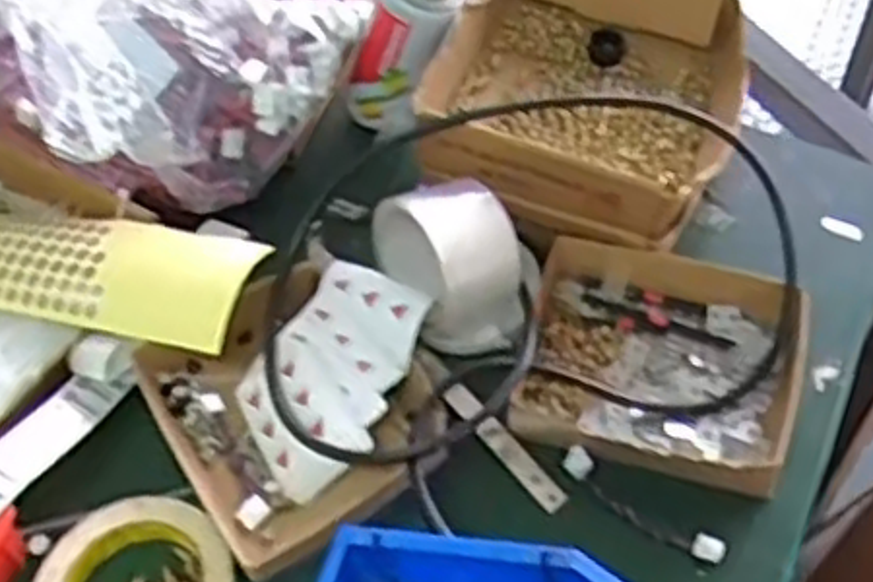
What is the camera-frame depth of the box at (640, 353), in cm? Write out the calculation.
Edge pixels: (540, 332), (802, 397)
Real size across the line of sight ≈ 17.6 cm
Apparent size = √((802 − 540)² + (397 − 332)²) = 270 px
Focal length ≈ 1110 px
Distance = focal length × real size ÷ apparent size = 1110 × 17.6 ÷ 270 = 72.4 cm
